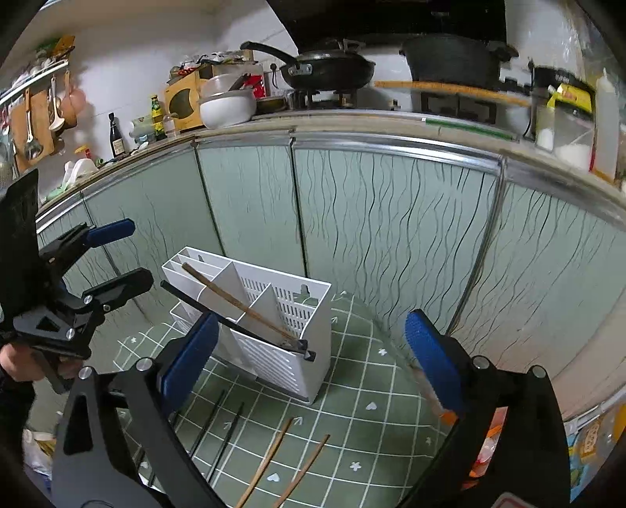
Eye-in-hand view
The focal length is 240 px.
The depth of the surface at (349,260) is 60.9 centimetres.
The depth of the surface at (228,328) is 24.5 centimetres.
The depth of the surface at (118,173) is 54.1 centimetres.
The depth of the surface at (402,433) is 24.5 centimetres.
The depth of the surface at (411,151) is 37.9 centimetres.
The depth of the surface at (339,202) is 53.4 centimetres.
The surface at (398,344) is at a depth of 66.1 centimetres.
